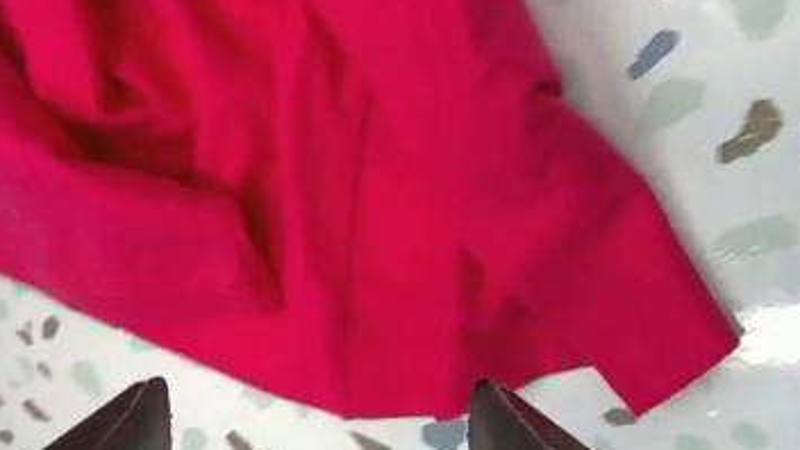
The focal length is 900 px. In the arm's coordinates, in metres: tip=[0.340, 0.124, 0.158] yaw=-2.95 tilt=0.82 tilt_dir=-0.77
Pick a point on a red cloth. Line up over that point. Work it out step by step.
Red cloth: pixel (167, 44)
Where the gripper would land: (556, 269)
Error right in the image ~ -0.142 m
Error up in the image ~ 0.065 m
Image right, in the arm's axes = (cos(yaw), sin(yaw)) = (cos(-2.95), sin(-2.95)) = (-0.982, -0.190)
Image up, in the arm's axes = (-sin(yaw), cos(yaw)) = (0.190, -0.982)
Move = error right * image right + error up * image up = -0.142 * (-0.982, -0.190) + 0.065 * (0.190, -0.982) = (0.152, -0.037) m
New position = tip + move = (0.340, 0.124) + (0.152, -0.037) = (0.492, 0.087) m
Length of the move = sqrt(0.152**2 + (-0.037)**2) = 0.156 m
Lined up to begin with (within 0.02 m)? 0.156 >= 0.02, so no
